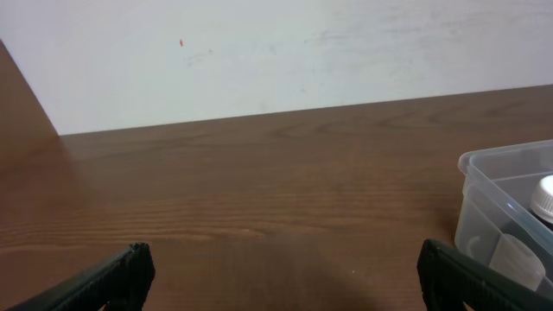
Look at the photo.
### Left or right of the gripper: the white cap at pixel (538, 206)?
right

